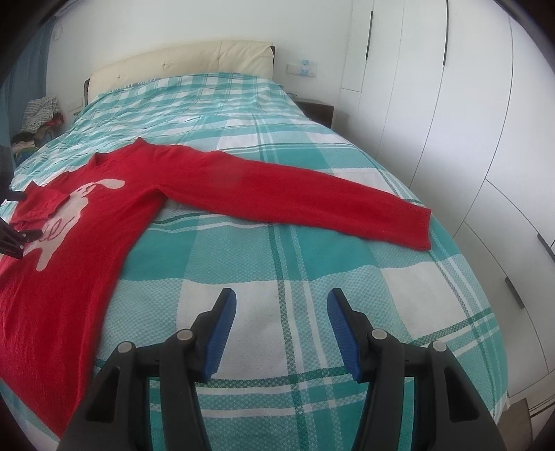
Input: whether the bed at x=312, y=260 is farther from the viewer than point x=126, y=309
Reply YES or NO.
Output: YES.
